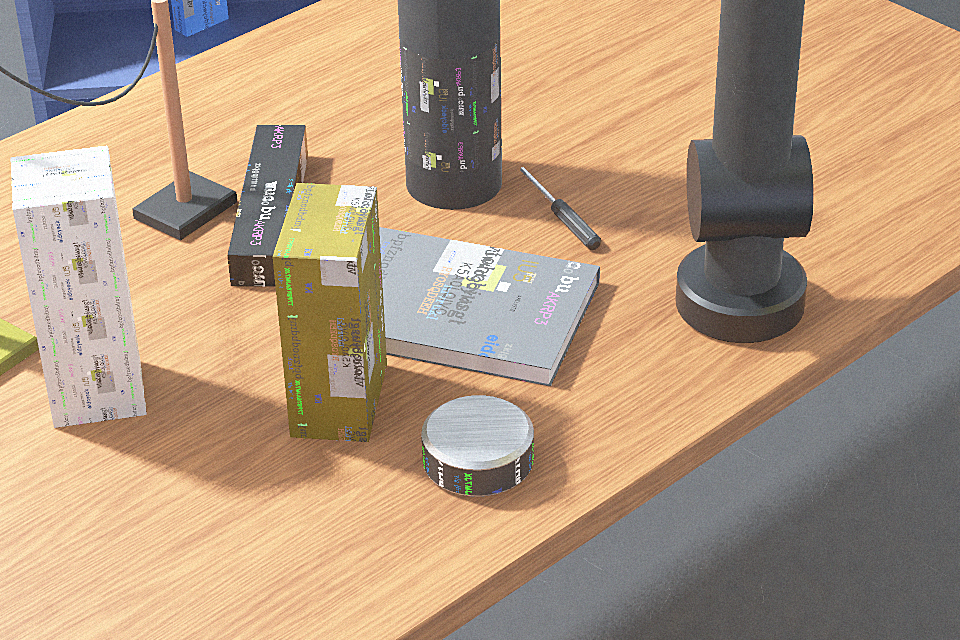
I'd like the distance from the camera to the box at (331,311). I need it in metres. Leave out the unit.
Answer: 1.52
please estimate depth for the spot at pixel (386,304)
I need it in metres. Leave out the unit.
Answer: 1.70
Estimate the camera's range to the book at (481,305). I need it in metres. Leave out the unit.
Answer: 1.70
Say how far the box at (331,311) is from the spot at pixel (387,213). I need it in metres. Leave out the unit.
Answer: 0.34
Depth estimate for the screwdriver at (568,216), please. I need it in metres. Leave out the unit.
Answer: 1.81
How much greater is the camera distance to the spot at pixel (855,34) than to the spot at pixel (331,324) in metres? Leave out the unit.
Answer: 0.55
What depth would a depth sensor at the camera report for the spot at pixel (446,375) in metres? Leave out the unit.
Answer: 1.66
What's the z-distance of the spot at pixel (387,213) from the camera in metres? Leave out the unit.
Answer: 1.84
